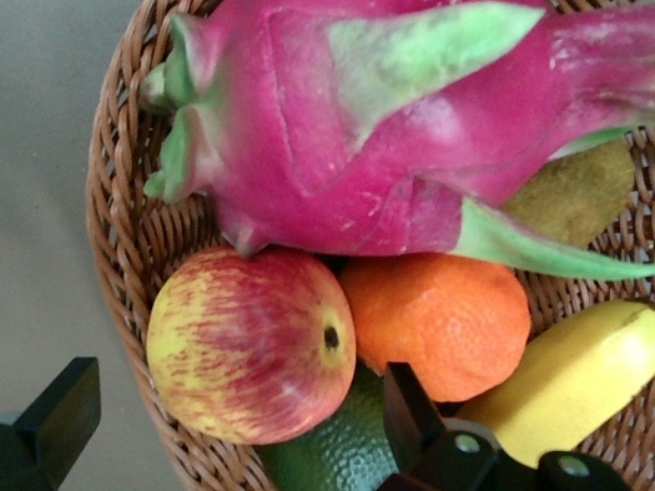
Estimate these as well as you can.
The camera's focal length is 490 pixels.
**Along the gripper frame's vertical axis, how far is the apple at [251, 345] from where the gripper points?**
up: 0.022 m

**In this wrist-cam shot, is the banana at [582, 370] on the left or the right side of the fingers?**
right

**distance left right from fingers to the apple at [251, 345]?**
right: 0.004 m

